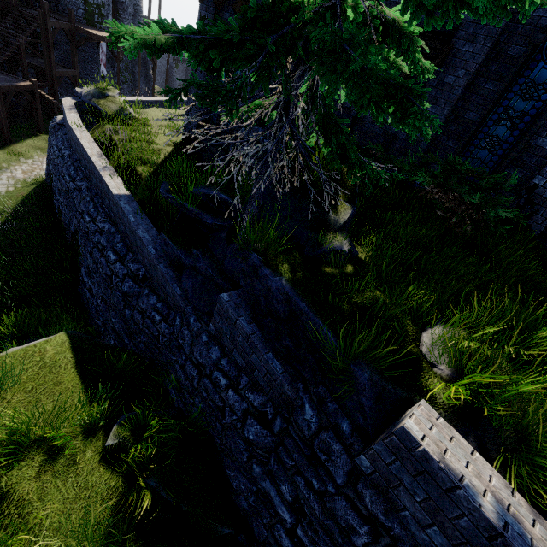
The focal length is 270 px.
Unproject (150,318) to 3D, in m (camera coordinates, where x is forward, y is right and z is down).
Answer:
(6.64, -2.98, 1.09)

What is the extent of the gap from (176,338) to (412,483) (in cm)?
475

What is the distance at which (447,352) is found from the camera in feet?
11.8

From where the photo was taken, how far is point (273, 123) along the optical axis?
4.27 meters

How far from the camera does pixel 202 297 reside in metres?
5.84

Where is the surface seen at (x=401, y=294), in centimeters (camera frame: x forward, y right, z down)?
(442, 206, 34)

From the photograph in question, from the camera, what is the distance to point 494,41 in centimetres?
697

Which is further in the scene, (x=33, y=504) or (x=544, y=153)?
(x=544, y=153)

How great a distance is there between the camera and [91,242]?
8867 millimetres

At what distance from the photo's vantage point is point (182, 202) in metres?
6.47

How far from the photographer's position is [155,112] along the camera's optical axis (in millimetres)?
16609

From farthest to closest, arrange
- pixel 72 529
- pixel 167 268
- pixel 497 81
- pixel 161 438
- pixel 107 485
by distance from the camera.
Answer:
1. pixel 497 81
2. pixel 167 268
3. pixel 161 438
4. pixel 107 485
5. pixel 72 529

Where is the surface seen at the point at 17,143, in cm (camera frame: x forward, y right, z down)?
(1714, -1604, -817)

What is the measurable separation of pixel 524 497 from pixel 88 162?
13190 mm

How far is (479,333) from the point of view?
3447 mm

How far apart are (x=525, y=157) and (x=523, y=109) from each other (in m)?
1.18

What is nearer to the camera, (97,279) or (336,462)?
(336,462)

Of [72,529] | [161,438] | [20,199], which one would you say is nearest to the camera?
[72,529]

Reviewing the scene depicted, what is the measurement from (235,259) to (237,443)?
3.25m

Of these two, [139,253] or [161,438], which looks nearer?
[161,438]

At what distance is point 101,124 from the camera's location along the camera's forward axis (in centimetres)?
1190

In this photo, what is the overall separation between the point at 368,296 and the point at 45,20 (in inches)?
1150

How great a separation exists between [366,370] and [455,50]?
30.5 feet
